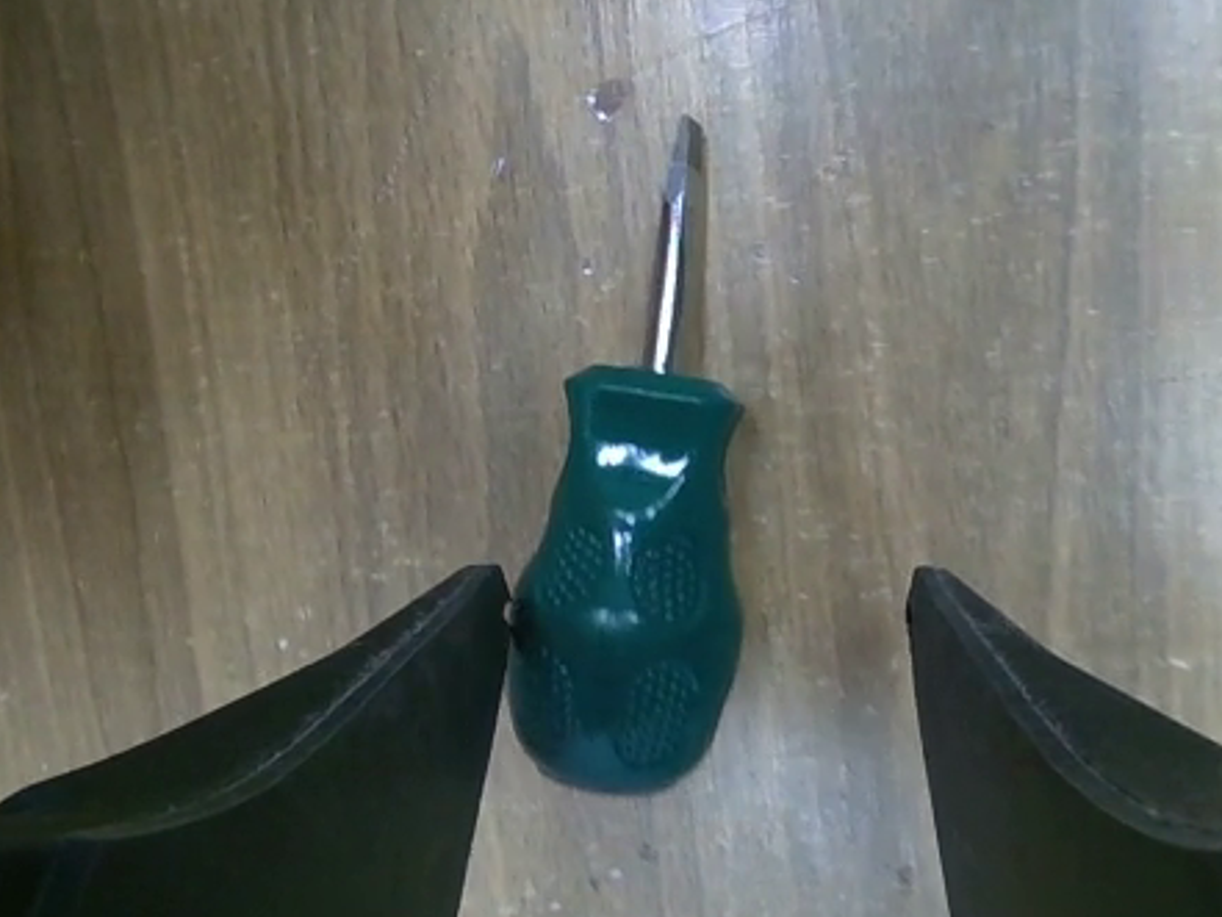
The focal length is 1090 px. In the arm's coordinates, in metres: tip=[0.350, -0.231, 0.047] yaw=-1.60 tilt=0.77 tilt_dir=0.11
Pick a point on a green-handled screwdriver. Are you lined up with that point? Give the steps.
Green-handled screwdriver: pixel (624, 616)
Where the gripper would land if lowered straight down: (706, 593)
Offset right in the picture: about -0.010 m
Offset up in the picture: about -0.001 m
Picture right, in the arm's axes = (cos(yaw), sin(yaw)) = (cos(-1.60), sin(-1.60)) = (-0.029, -1.000)
Picture up, in the arm's axes = (-sin(yaw), cos(yaw)) = (1.000, -0.029)
Move = offset right * picture right + offset up * picture up = -0.010 * (-0.029, -1.000) + (-0.001) * (1.000, -0.029) = (-0.001, 0.010) m
Goal = tip + move = (0.350, -0.231) + (-0.001, 0.010) = (0.349, -0.221) m
Length of the move = sqrt((-0.001)^2 + 0.010^2) = 0.010 m
Lined up (within 0.02 m)? 0.010 < 0.02, so yes
